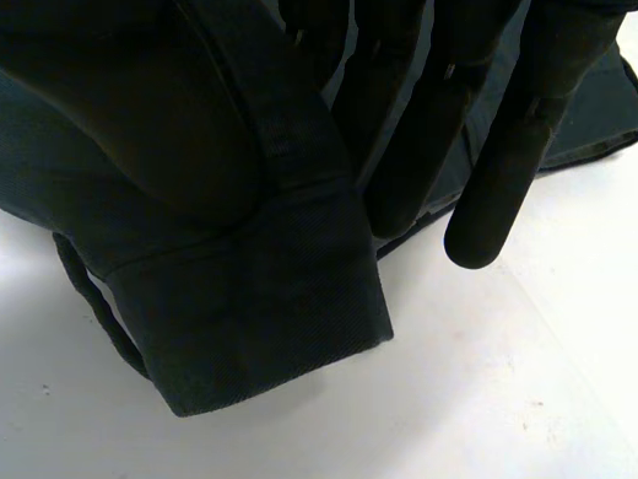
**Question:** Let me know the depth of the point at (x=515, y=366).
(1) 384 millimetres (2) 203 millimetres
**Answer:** 2

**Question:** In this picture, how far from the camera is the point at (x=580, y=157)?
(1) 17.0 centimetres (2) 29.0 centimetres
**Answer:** 2

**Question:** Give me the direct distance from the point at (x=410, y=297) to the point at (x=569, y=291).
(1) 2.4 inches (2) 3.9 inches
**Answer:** 2

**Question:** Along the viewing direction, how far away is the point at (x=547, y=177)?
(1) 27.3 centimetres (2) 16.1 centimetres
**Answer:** 1

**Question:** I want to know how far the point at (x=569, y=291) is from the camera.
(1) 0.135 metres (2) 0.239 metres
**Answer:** 2

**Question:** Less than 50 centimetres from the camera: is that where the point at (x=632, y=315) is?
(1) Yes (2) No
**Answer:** 1

